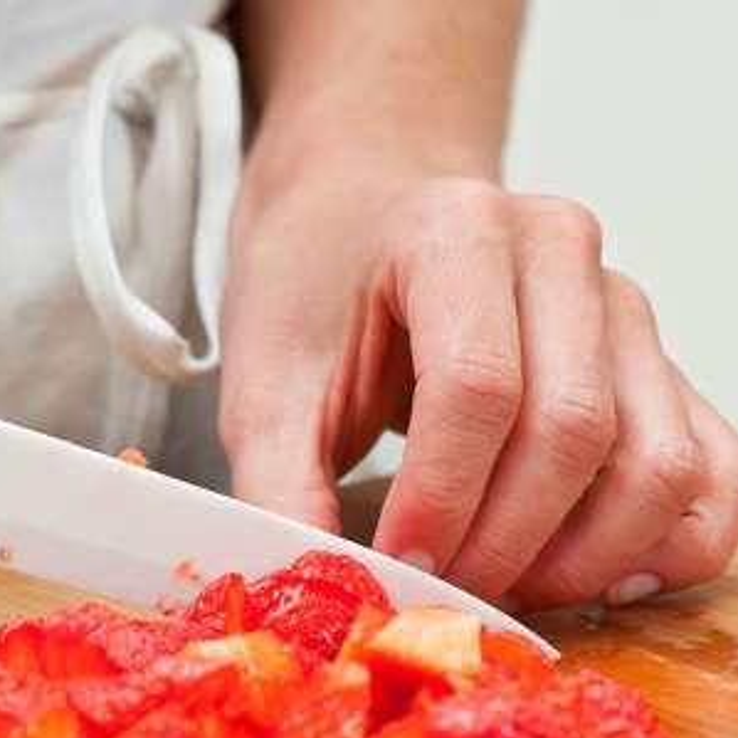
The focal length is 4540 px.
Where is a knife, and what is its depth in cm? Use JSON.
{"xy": [18, 492], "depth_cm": 95.4}
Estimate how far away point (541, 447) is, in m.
0.978
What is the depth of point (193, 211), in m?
1.114
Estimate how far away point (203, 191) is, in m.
1.103
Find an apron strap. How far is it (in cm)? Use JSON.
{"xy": [166, 188], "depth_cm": 110.2}
